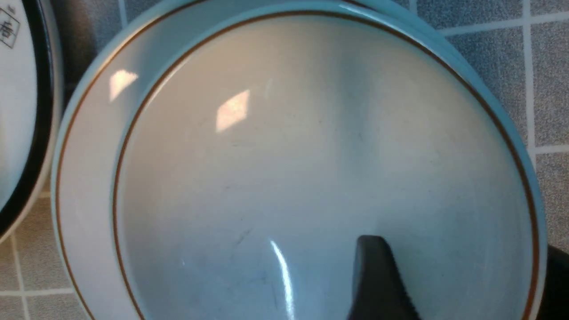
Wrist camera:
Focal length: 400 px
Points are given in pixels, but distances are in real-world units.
distance from point 365,101 to point 182,182 is roughly 8.0 cm
A straight line from point 503,173 to point 336,199 would be 5.9 cm long.
Point 336,199 appears at a camera distance of 15.8 cm.
Of point 365,101 and point 383,285, the camera is farther from point 365,101.
The real-world distance between point 517,183 and point 463,183 is approximately 1.7 cm.
From where the picture was taken, point 503,173 is about 13.7 cm away.
